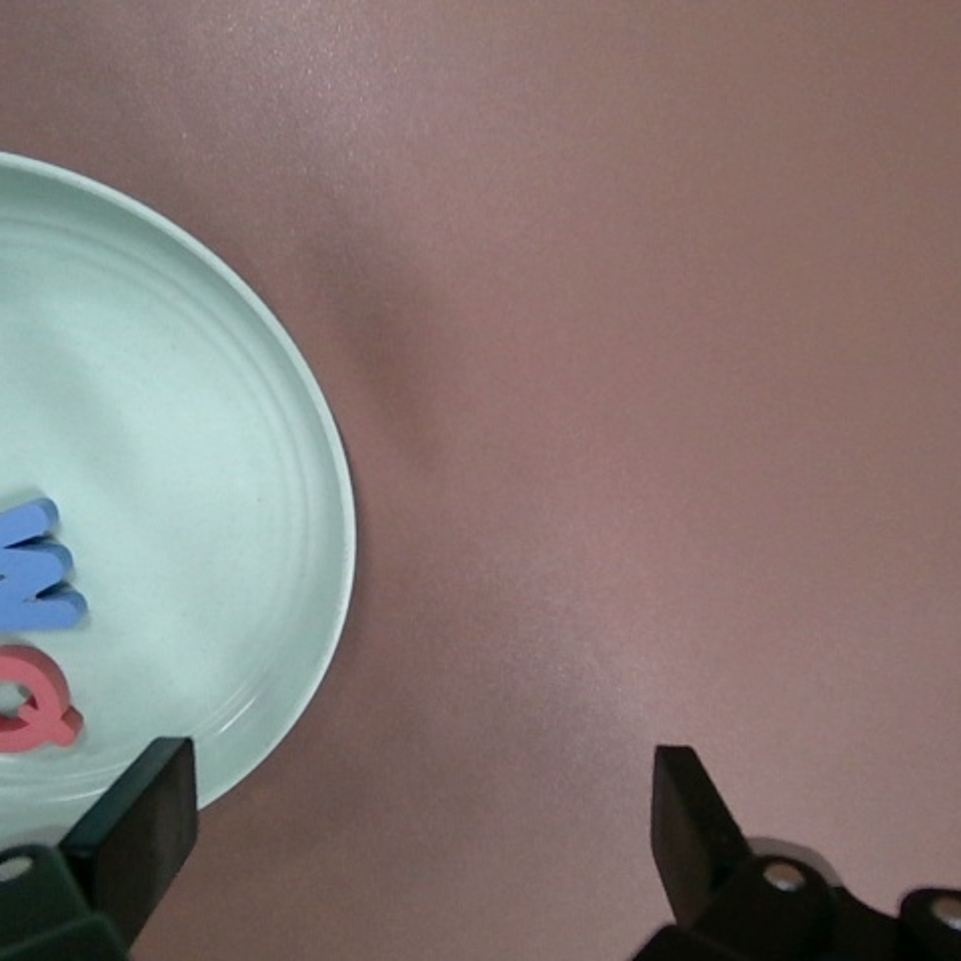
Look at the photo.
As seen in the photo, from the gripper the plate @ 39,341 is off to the left.
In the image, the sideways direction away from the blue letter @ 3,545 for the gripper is right.
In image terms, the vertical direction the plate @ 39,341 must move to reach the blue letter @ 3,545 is down.
